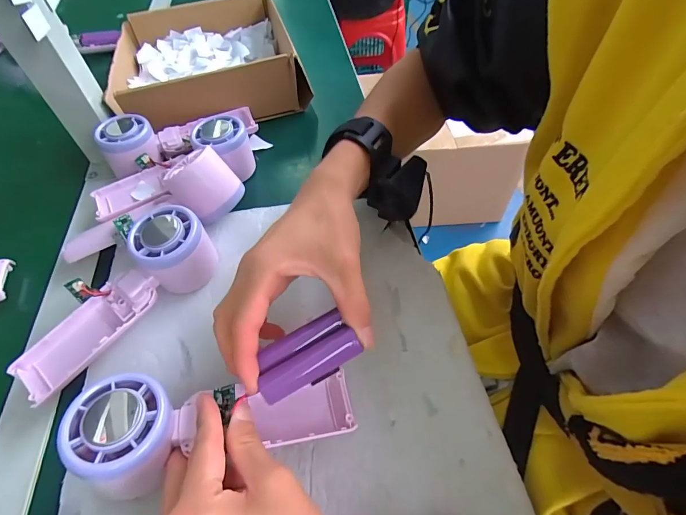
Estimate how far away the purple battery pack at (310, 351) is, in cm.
23.4
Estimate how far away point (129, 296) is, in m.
0.263
